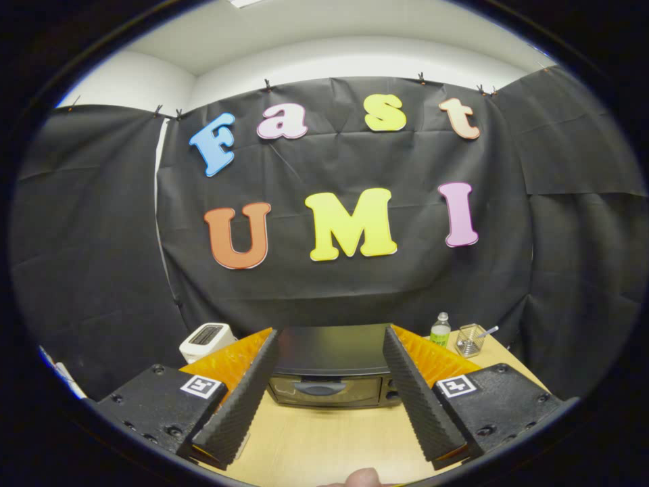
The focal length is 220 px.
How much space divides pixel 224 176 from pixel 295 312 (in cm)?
77.5

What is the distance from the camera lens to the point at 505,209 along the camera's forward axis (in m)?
0.750

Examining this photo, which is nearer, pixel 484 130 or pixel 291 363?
pixel 291 363

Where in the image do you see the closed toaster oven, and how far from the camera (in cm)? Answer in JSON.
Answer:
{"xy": [330, 379], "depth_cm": 36.1}

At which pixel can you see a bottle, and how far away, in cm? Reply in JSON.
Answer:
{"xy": [440, 329], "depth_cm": 51.6}

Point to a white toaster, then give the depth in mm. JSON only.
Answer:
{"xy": [207, 340], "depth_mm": 545}

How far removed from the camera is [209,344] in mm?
522

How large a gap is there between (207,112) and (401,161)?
115.1 centimetres

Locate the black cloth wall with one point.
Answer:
(584, 270)

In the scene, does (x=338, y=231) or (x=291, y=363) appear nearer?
(x=291, y=363)

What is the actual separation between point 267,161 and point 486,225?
1047 mm

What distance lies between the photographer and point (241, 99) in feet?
2.962

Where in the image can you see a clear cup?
[470, 339]

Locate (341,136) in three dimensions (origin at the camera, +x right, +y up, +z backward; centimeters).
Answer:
(7.3, 55.3, -87.2)

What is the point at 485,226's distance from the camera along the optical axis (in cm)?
77.8

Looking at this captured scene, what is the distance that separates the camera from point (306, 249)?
0.873 metres

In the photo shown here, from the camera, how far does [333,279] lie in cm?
85.6

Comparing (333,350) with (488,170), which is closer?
(333,350)

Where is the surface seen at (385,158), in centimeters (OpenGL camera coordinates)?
(26.0, 42.7, -85.9)

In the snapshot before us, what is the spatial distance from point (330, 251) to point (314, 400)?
623 millimetres

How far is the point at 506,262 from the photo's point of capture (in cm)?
74.6

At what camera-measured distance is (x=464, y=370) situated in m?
0.071
